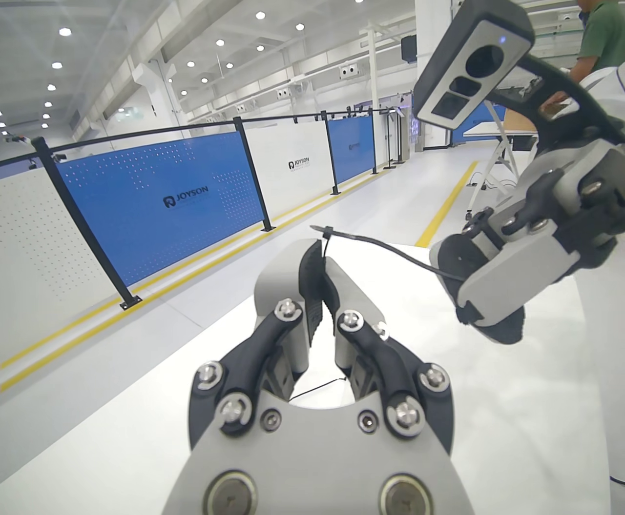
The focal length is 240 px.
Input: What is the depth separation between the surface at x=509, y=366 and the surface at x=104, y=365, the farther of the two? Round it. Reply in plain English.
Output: The surface at x=104, y=365 is farther by 104 cm.
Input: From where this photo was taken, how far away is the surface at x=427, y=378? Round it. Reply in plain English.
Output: It's roughly 7 cm from the lens.
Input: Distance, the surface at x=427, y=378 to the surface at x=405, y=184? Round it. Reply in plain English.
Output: Estimated: 384 cm.
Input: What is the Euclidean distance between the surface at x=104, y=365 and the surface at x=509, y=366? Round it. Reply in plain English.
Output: I'd say 195 cm.
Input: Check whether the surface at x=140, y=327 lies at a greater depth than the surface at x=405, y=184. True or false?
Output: false
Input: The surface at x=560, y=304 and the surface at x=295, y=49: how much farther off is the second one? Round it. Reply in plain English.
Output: 454 cm behind.
